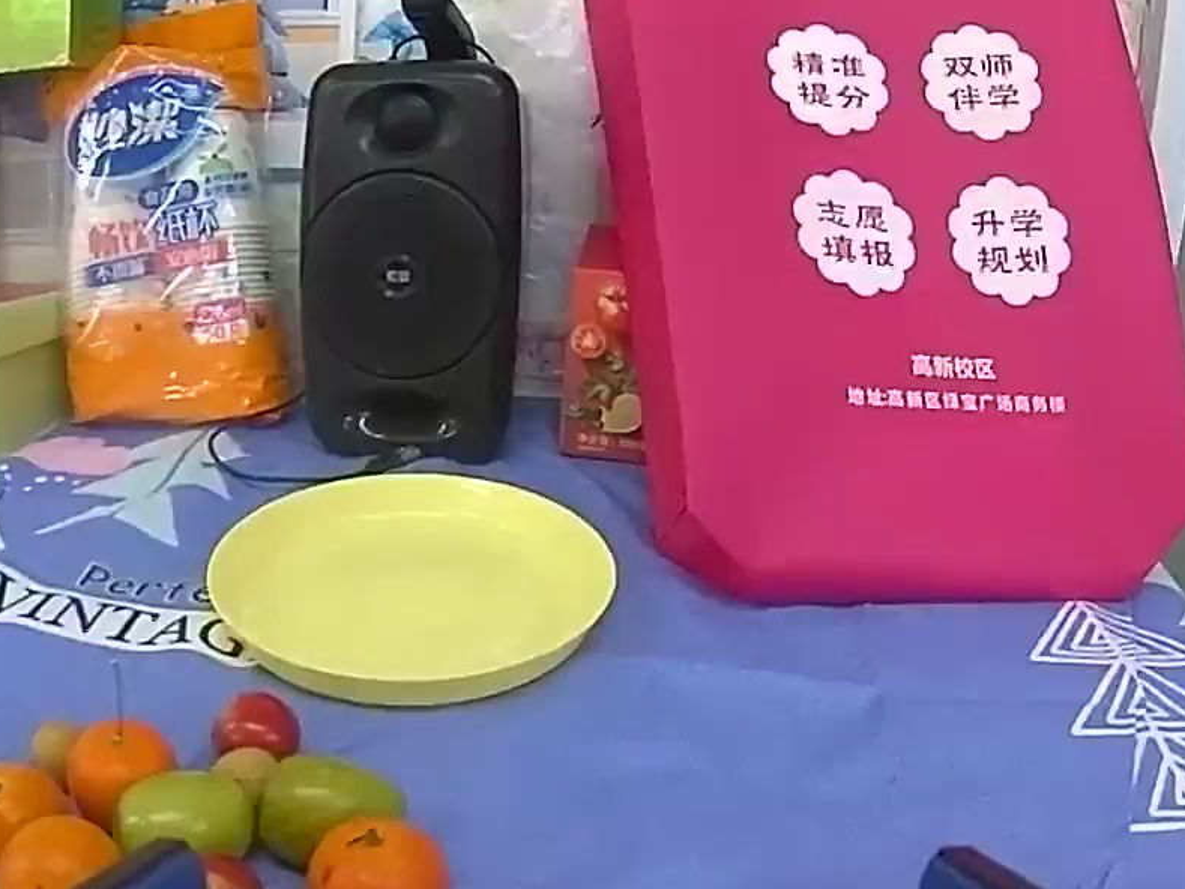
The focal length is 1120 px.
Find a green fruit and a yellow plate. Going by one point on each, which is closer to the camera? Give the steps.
Green fruit: pixel (316, 792), depth ≈ 31.8 cm
Yellow plate: pixel (424, 587), depth ≈ 48.6 cm
Comparison: 31.8 < 48.6
Closer: green fruit
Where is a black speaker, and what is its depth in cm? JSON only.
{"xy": [415, 147], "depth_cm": 54.9}
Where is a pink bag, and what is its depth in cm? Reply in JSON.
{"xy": [907, 344], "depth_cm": 50.5}
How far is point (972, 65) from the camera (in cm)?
51.8
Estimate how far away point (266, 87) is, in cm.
63.0
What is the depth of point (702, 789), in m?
0.375
